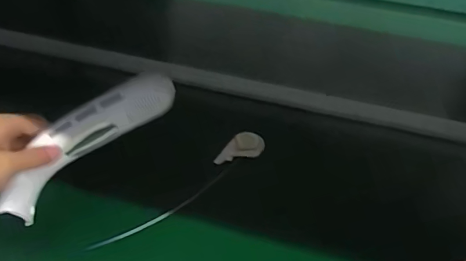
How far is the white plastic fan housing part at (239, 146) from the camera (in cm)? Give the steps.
Endpoints: (214, 159), (264, 150)
Actual span ≈ 7.4 cm
Span in pixels = √((264 − 214)² + (159 − 150)²) = 51 px
Focal length ≈ 430 px
Depth = focal length × actual span / span in pixels = 430 × 7.4 / 51 = 62.4 cm
